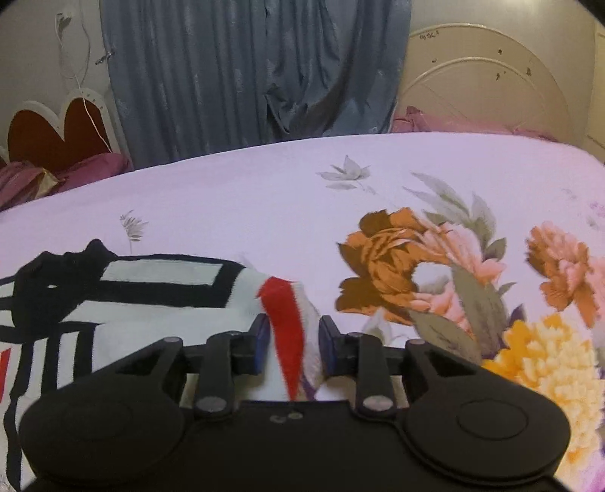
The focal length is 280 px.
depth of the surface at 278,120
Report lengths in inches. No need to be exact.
45 in

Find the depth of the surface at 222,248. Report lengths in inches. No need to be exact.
8 in

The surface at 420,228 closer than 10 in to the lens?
yep

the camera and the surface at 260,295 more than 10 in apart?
nope

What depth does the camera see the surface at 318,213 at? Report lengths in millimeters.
231 mm

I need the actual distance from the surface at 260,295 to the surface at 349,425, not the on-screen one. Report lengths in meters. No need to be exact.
0.11 m

